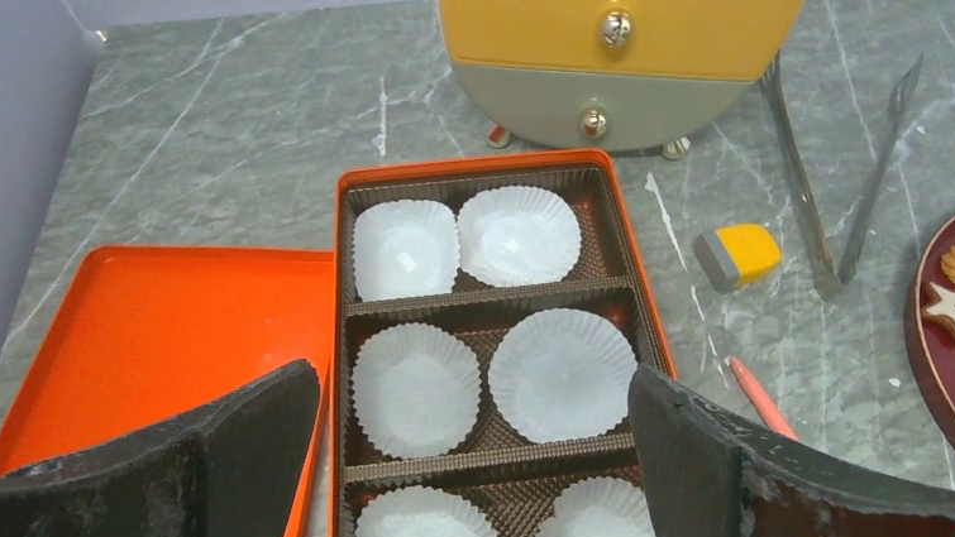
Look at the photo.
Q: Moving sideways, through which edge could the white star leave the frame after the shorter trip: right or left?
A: Right
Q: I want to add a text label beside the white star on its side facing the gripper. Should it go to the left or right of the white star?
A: Left
